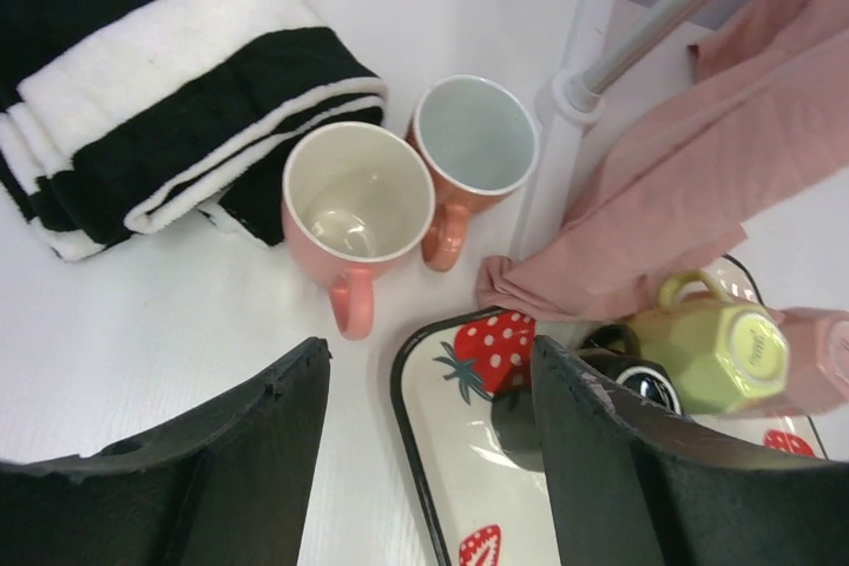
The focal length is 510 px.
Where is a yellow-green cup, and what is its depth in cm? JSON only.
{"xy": [712, 339], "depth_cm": 31.2}
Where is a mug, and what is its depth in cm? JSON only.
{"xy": [359, 201], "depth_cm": 35.1}
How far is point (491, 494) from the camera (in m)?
0.352
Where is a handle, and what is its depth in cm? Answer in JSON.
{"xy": [351, 300], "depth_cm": 27.4}
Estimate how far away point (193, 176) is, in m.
0.286
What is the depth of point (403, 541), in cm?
32.9
